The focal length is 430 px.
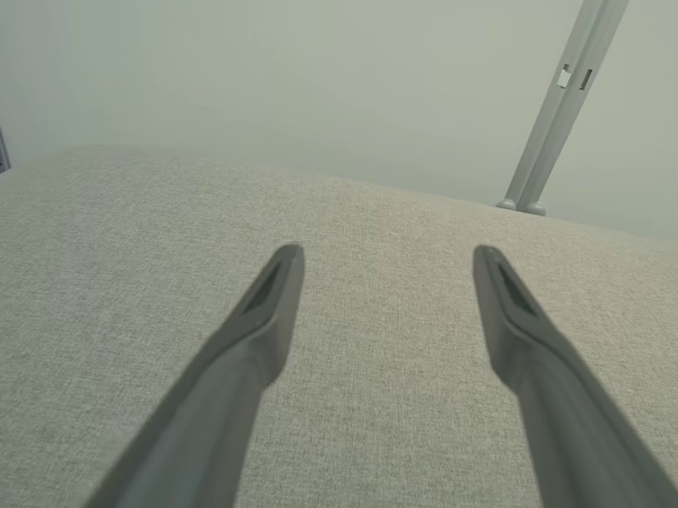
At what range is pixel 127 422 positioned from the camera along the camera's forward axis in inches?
8.54

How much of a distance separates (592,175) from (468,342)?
0.662 m

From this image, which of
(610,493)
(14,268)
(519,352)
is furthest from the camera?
(14,268)

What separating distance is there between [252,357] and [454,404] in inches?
7.82

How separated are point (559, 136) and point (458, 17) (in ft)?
0.929

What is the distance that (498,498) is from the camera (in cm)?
20.6

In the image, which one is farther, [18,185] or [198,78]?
[198,78]

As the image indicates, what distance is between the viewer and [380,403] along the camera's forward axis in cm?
23.8

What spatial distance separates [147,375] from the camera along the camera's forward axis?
23.7 cm

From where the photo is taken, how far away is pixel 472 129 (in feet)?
2.390

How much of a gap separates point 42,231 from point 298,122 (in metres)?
0.495

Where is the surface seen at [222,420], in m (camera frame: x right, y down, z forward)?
(-0.017, 0.025, 0.065)

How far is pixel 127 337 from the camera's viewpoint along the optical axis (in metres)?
0.256

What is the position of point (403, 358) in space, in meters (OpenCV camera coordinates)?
(0.041, 0.065, 0.265)

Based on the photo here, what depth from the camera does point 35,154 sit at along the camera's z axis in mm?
824

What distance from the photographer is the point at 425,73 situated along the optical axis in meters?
0.684

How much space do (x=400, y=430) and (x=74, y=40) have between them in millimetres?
797

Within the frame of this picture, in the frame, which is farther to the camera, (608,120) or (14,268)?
(608,120)

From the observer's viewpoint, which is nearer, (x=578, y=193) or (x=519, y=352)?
(x=519, y=352)

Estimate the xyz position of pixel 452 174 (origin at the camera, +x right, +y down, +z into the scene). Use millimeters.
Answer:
(217, -151, 781)

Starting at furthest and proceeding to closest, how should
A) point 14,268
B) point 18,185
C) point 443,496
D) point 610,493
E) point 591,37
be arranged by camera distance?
point 591,37 > point 18,185 > point 14,268 > point 443,496 > point 610,493

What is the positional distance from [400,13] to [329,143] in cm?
24.6

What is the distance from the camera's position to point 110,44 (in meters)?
0.699
